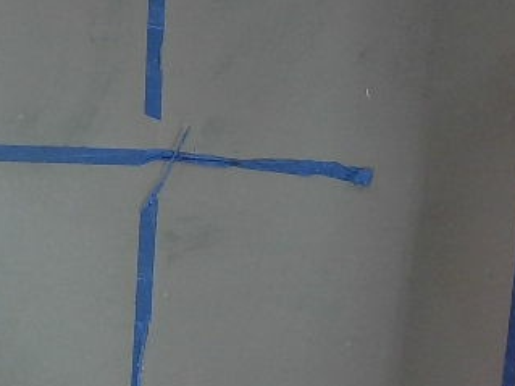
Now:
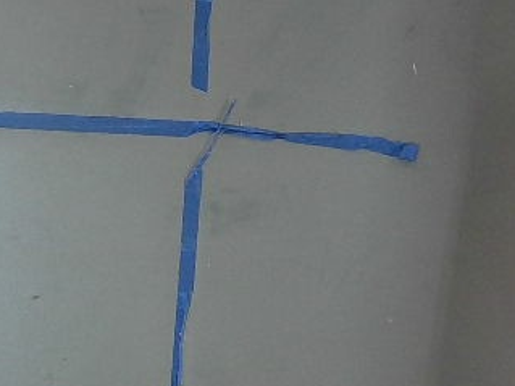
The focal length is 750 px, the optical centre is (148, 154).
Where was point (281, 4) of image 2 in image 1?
[234, 30]
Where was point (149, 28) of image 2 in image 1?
[100, 56]
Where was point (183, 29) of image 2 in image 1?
[135, 57]
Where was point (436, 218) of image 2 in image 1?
[392, 242]
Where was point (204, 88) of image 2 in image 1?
[157, 115]
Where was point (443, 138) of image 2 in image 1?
[396, 162]
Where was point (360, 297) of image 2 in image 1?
[318, 323]
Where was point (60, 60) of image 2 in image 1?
[10, 90]
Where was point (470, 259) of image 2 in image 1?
[426, 281]
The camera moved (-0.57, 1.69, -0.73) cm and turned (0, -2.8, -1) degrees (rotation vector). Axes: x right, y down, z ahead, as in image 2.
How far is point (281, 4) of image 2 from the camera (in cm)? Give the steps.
Same point in image 1: (234, 30)
Lens distortion: small
Without the rotation = (234, 30) rotated by (0, 2.8, 1) degrees = (274, 31)
Disparity in y = 31 - 4 = 27 px
Pixels from centre = 31 - 154 = -123 px
Depth = (focal length * move down - pixels from centre * move ahead) / disparity = (750 * 1.69 - (-123) * (-0.73)) / 27 = (1267.5 - 89.79) / 27 = 1177.71 / 27 = 43.6 cm
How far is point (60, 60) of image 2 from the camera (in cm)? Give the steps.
Same point in image 1: (10, 90)
Lens distortion: small
Without the rotation = (10, 90) rotated by (0, 2.8, 1) degrees = (49, 88)
Disparity in y = 88 - 60 = 28 px
Pixels from centre = 88 - 154 = -66 px
Depth = (focal length * move down - pixels from centre * move ahead) / disparity = (750 * 1.69 - (-66) * (-0.73)) / 28 = (1267.5 - 48.18) / 28 = 1219.32 / 28 = 43.5 cm
